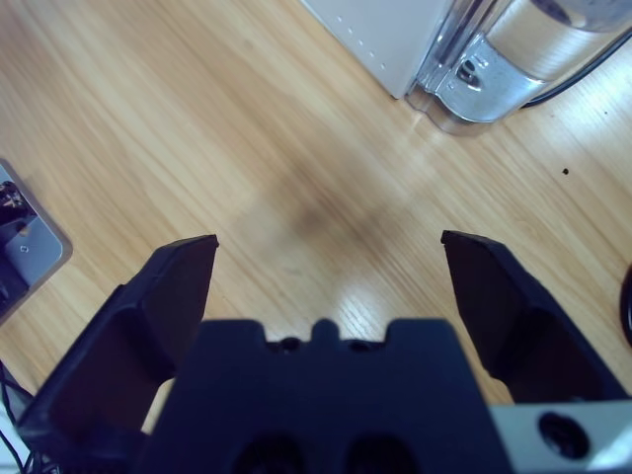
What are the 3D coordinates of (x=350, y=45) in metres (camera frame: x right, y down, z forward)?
(0.020, -0.159, 0.226)

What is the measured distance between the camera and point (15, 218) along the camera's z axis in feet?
0.690

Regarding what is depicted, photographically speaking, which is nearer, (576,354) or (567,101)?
(576,354)

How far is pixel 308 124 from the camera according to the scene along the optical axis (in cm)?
23.2

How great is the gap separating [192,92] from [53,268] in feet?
0.569

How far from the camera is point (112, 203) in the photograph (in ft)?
0.749

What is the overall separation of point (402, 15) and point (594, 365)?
7.40 inches

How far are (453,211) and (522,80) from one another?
96mm

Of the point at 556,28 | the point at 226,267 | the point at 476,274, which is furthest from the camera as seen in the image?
the point at 226,267

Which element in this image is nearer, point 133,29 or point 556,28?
point 556,28

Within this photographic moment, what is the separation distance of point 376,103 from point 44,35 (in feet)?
0.932

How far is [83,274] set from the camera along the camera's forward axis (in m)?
0.227

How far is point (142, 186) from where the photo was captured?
229 millimetres

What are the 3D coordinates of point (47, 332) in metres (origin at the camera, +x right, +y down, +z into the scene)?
(-0.218, 0.064, 0.227)

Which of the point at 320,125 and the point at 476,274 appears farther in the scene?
the point at 320,125

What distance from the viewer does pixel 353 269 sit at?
23.0 centimetres

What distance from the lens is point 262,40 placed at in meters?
0.233

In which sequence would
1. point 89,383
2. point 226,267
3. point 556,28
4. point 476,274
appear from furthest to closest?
1. point 226,267
2. point 556,28
3. point 476,274
4. point 89,383

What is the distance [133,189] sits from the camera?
22.9 cm

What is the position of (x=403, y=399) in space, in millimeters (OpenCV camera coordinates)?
(12, 23, 45)

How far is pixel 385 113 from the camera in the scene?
9.17 inches

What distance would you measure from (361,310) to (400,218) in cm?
7.8

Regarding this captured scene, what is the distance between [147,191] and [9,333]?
6.34 inches
